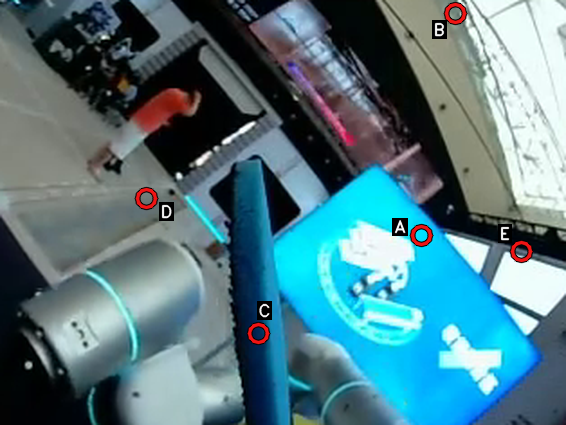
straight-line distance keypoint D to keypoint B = 601 centimetres
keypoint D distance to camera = 600 centimetres
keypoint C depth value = 7 centimetres
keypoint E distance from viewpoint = 337 centimetres
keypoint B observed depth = 534 centimetres
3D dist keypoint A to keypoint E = 276 centimetres
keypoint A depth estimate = 141 centimetres
